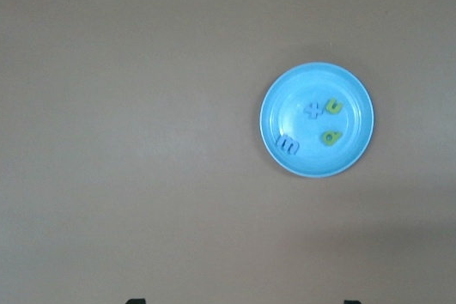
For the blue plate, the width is 19.8 cm.
